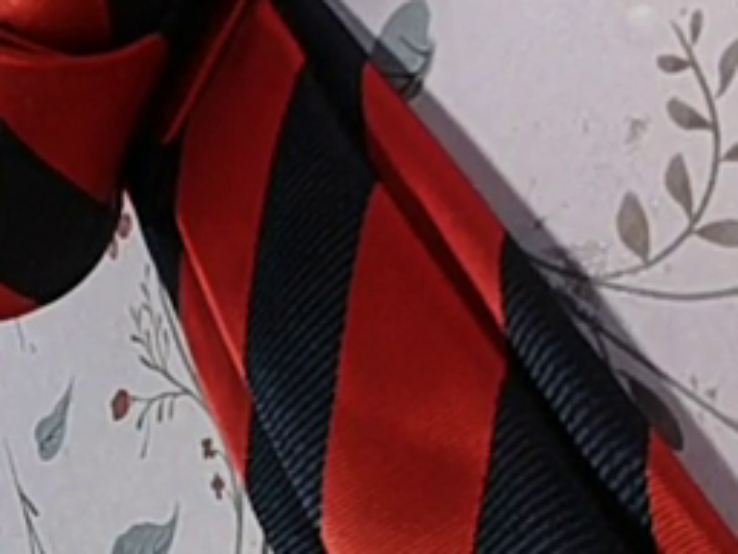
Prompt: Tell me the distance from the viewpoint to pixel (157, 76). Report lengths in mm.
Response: 135 mm.

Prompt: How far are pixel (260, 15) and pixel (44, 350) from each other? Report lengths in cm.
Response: 11.1 cm.

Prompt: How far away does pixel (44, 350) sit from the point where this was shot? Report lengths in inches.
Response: 8.5 in.

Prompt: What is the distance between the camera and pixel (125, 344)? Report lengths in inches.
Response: 7.3 in.

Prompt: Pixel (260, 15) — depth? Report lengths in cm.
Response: 13.9 cm.

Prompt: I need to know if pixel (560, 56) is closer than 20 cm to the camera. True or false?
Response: True.

